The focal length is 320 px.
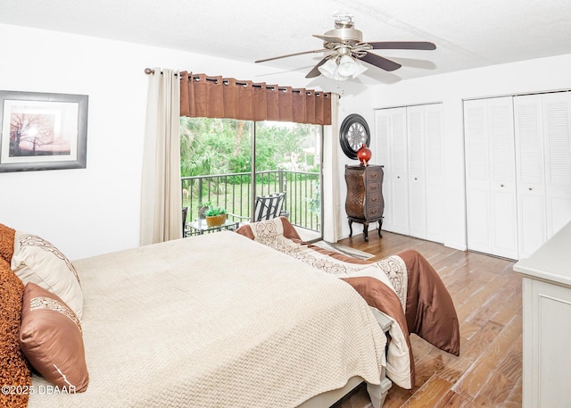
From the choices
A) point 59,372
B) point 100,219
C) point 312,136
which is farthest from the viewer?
point 312,136

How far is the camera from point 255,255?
2297mm

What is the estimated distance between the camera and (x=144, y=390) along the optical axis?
1067mm

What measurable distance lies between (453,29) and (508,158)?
6.93ft

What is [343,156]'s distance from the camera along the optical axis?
17.0 feet

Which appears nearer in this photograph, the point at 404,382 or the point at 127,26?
the point at 404,382

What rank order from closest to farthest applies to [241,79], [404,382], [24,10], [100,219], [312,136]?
[404,382] → [24,10] → [100,219] → [241,79] → [312,136]

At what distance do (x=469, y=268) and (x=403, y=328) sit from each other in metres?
2.66

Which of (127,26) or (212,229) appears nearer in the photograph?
(127,26)

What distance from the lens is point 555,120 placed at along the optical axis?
3.78m

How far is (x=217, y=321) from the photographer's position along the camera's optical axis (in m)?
1.43

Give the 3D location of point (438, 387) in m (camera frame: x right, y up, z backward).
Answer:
(0.94, -1.13, -1.99)

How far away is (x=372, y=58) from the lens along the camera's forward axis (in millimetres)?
2307

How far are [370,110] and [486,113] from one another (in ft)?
5.88

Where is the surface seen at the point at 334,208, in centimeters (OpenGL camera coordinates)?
(74, -7, -490)

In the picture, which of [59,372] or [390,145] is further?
[390,145]

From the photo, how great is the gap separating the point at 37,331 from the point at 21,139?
7.97ft

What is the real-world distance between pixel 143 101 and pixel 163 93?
0.23 m

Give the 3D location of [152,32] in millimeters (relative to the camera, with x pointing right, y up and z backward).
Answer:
(-1200, 1541, -2908)

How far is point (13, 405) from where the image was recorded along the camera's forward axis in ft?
3.05

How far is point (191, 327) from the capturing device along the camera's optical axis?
1.40m

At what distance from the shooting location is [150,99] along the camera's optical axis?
3242 millimetres

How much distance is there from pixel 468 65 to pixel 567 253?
3.41 meters
